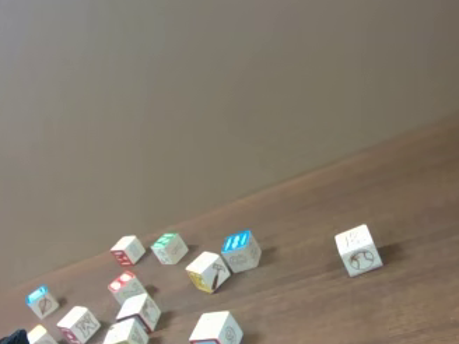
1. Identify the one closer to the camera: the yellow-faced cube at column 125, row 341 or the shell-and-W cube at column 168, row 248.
The yellow-faced cube is the nearer one.
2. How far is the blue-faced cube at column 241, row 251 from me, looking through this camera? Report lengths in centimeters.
Depth: 47.4 centimeters.
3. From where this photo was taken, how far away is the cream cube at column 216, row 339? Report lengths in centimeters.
Somewhere near 36.5 centimeters.
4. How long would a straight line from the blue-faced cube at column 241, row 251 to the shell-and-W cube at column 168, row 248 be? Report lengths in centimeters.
They're about 13.4 centimeters apart.
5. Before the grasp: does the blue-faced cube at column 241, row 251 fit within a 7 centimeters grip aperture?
Yes
